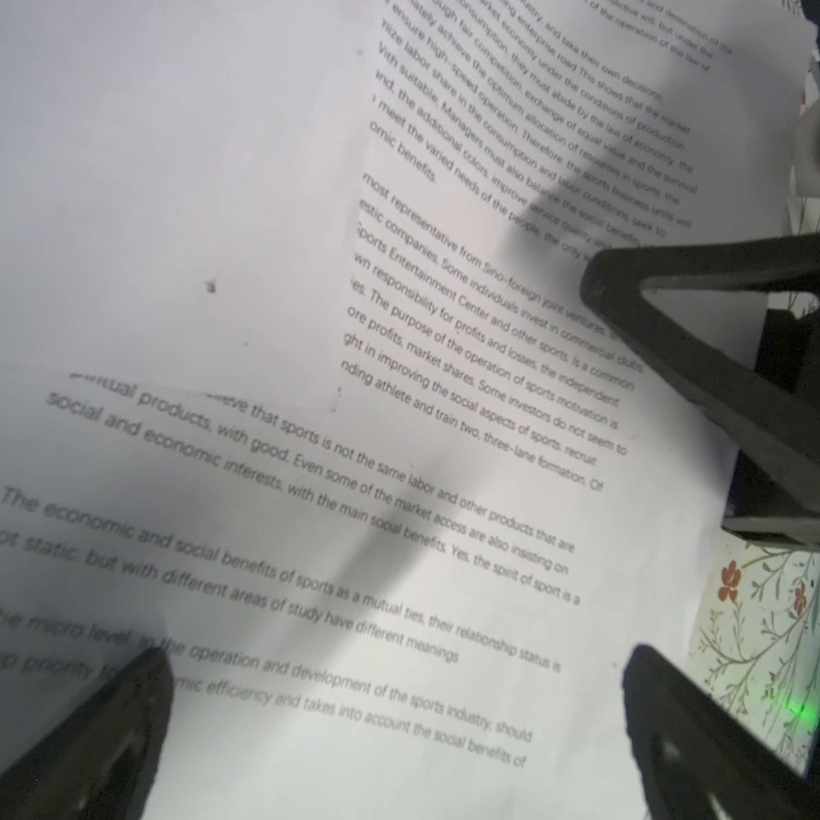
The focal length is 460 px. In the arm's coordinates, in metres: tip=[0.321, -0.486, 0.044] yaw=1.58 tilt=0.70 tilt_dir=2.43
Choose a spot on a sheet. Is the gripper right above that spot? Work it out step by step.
Sheet: at (397, 573)
Where the gripper would land: (340, 628)
Offset right in the picture ≈ 0.016 m
Offset up in the picture ≈ 0.011 m
Picture right, in the arm's axes = (cos(yaw), sin(yaw)) = (cos(1.58), sin(1.58)) = (-0.009, 1.000)
Picture up, in the arm's axes = (-sin(yaw), cos(yaw)) = (-1.000, -0.009)
Move = offset right × picture right + offset up × picture up = 0.016 × (-0.009, 1.000) + 0.011 × (-1.000, -0.009) = (-0.011, 0.016) m
Target = tip + move = (0.321, -0.486) + (-0.011, 0.016) = (0.310, -0.470) m
Distance to move = √((-0.011)² + 0.016²) = 0.019 m
Lined up (within 0.02 m)? 0.019 < 0.02, so yes
